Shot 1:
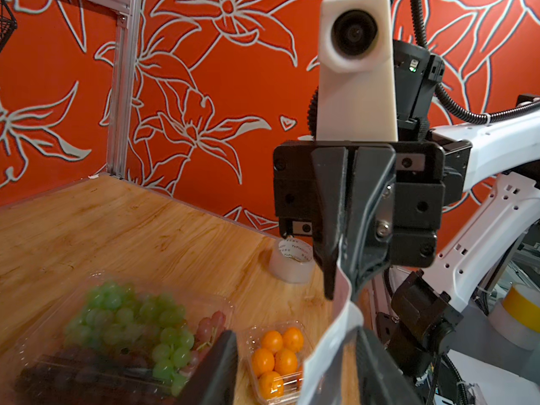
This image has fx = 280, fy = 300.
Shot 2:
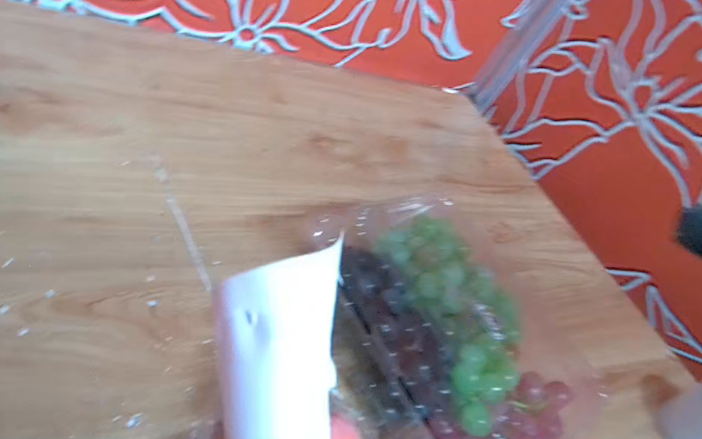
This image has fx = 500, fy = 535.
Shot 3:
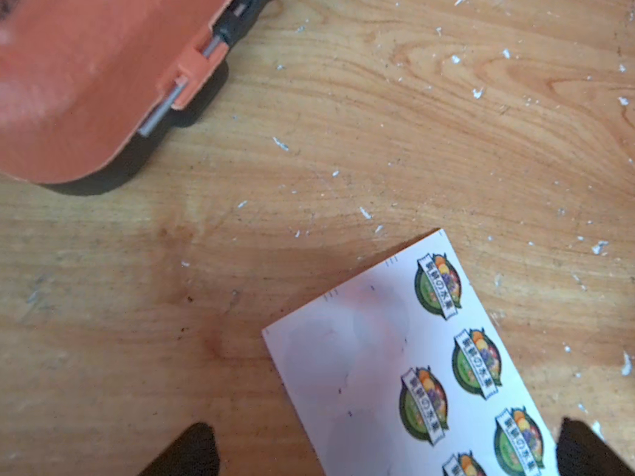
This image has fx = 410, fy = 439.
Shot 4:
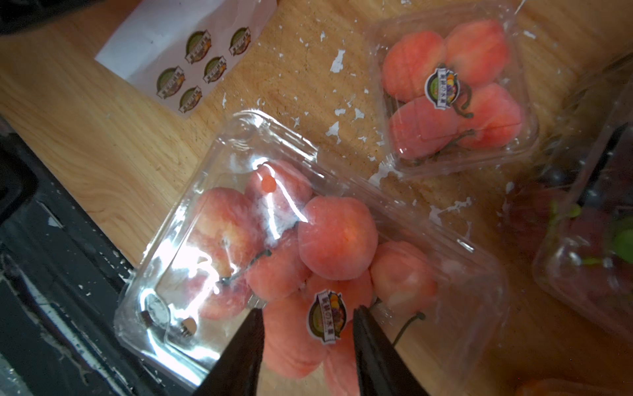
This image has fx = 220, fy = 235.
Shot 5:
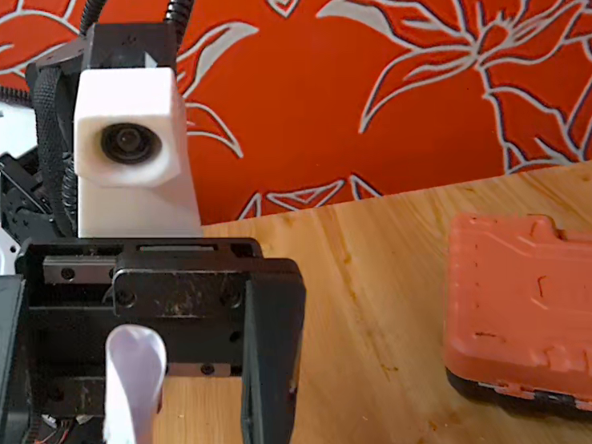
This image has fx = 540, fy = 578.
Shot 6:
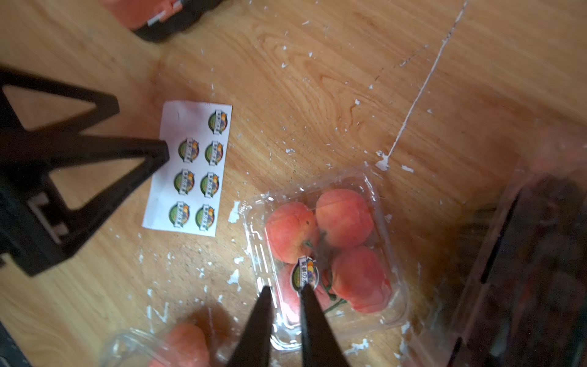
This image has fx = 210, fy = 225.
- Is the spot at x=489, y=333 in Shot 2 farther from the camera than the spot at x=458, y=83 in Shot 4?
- yes
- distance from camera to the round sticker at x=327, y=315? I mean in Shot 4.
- around 0.109 m
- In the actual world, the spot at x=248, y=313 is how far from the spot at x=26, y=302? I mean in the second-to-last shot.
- around 0.077 m
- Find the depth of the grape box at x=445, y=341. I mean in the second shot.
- around 0.361 m
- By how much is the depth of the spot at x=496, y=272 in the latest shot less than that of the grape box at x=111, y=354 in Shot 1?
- 0.202 m
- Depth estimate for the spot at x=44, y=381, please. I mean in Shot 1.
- around 0.286 m
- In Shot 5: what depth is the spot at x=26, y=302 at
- around 0.172 m
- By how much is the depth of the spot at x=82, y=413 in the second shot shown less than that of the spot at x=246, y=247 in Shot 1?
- 0.385 m
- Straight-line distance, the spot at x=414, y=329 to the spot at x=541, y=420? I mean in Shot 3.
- around 0.055 m
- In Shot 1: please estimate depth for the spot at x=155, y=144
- around 0.823 m
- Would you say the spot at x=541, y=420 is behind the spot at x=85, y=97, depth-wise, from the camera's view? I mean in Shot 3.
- yes
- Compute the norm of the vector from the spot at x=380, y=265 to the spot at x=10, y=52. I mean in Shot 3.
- around 0.111 m
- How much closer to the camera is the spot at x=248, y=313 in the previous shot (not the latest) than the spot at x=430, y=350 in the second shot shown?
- 0.170 m
